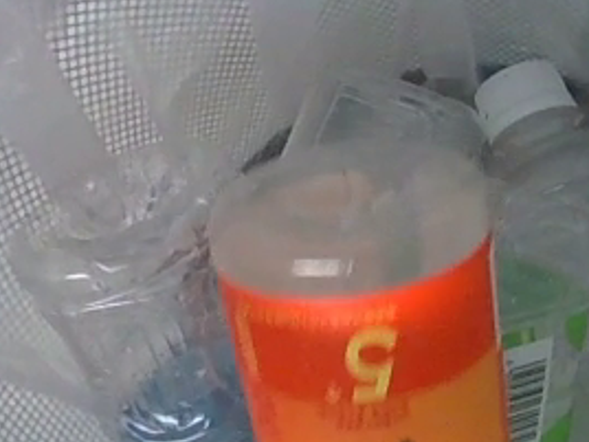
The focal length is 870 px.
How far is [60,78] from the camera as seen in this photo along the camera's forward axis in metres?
0.212

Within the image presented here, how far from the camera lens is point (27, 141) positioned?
0.713ft

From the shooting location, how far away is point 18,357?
0.741 ft

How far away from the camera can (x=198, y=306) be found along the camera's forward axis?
20.7 cm

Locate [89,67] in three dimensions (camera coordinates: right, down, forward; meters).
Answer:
(-0.053, -0.039, 0.219)

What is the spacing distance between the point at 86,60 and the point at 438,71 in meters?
0.151

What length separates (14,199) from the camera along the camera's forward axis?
22.1 centimetres

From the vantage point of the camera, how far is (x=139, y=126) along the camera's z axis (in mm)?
254

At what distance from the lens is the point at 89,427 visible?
0.823ft

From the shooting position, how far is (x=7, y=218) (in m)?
0.219

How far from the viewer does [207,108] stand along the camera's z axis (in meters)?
0.281

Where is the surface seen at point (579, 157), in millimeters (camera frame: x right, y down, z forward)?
(92, -21, 299)

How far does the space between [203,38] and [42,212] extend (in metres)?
0.071

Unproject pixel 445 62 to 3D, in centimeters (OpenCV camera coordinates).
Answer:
(5.3, -5.6, 32.0)
